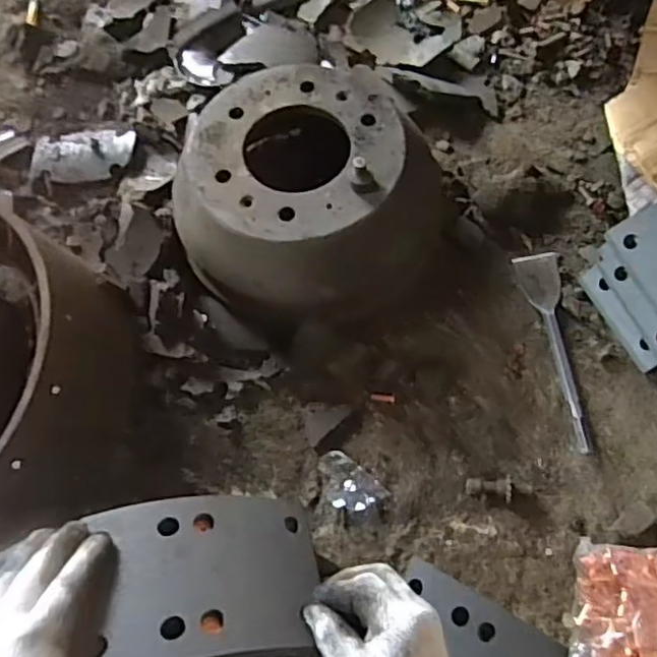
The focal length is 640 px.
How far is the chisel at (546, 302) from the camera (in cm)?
70.1
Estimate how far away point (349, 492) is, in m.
0.643
